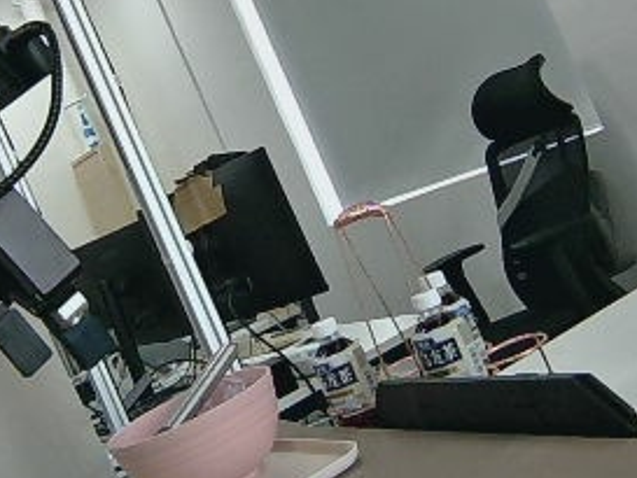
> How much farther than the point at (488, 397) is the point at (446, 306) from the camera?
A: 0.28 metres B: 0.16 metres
A: 0.28 metres
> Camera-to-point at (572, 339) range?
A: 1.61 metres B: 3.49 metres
A: 1.61 metres
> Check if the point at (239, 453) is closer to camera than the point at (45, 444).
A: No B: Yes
B: Yes
